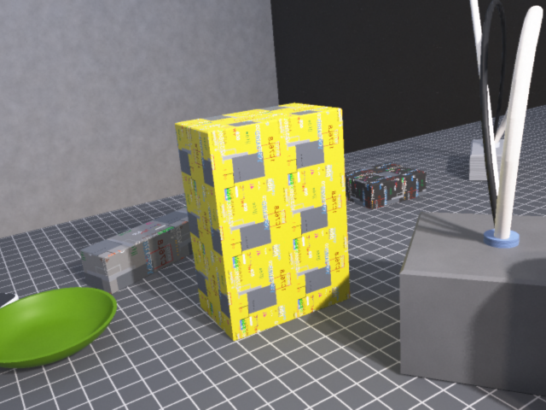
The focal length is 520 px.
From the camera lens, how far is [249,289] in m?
0.388

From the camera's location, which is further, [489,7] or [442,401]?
[489,7]

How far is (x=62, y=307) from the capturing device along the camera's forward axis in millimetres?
446

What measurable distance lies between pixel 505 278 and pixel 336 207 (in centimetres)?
14.4

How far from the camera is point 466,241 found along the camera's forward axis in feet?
1.148

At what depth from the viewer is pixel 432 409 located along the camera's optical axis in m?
0.308

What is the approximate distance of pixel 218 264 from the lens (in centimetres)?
38.2

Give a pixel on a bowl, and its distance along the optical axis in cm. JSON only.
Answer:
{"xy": [42, 327], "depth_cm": 42.7}

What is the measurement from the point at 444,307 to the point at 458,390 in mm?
54

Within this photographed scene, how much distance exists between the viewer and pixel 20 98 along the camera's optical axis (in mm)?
2555

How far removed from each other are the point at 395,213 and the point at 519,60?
0.347 metres

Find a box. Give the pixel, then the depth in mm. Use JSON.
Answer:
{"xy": [137, 252], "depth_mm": 501}

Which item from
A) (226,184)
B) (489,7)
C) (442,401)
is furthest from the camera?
(489,7)

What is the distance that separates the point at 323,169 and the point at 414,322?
0.131m

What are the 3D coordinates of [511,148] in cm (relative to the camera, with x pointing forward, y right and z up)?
(29.6, 13.2, 3.2)

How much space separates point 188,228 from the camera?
1.808 ft

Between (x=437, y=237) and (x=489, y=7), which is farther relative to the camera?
(x=489, y=7)

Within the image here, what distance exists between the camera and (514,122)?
292 mm

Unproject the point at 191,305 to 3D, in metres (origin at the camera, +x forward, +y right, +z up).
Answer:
(0.452, -0.071, -0.087)
